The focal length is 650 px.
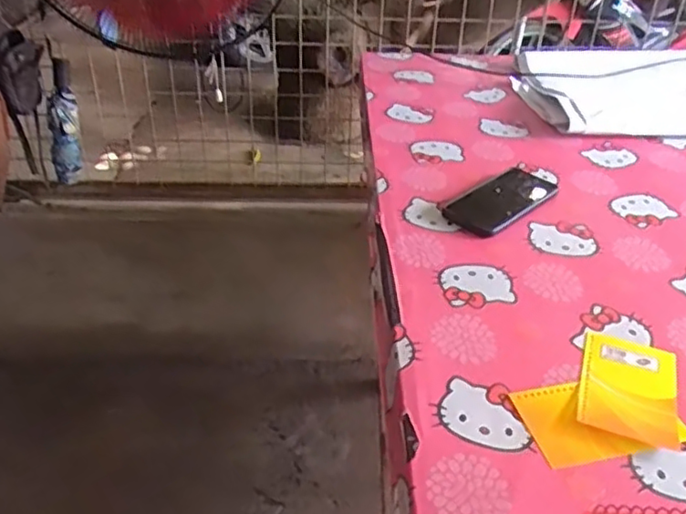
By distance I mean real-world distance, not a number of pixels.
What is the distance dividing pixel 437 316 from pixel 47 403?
148.8 cm

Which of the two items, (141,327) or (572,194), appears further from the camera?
(141,327)

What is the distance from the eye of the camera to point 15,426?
1.737 metres

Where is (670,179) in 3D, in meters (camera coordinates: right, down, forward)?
(0.459, -0.109, 0.910)

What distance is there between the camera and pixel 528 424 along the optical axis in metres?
0.545

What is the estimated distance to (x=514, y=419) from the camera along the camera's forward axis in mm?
549

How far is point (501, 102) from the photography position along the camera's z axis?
1.123 m

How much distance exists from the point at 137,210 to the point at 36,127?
278mm

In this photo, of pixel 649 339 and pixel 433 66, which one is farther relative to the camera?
pixel 433 66

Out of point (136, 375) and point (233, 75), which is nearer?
point (233, 75)

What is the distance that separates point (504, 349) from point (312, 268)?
1.060m

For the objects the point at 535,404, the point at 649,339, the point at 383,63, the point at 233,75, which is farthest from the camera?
the point at 233,75

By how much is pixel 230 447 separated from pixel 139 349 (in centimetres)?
37.4

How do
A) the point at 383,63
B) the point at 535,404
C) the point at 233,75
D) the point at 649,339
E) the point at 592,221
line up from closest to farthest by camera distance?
the point at 535,404 → the point at 649,339 → the point at 592,221 → the point at 383,63 → the point at 233,75

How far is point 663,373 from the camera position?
596 mm

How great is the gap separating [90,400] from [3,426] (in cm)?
22.7

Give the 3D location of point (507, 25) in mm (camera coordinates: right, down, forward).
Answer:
(339, -476, 1335)

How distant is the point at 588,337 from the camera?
0.635m

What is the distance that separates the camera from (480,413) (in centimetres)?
55.3

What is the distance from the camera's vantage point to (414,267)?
71.8 centimetres

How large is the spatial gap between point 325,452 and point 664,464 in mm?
1130

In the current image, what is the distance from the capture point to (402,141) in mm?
969

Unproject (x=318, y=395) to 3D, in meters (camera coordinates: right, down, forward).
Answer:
(-0.063, 0.359, 1.685)
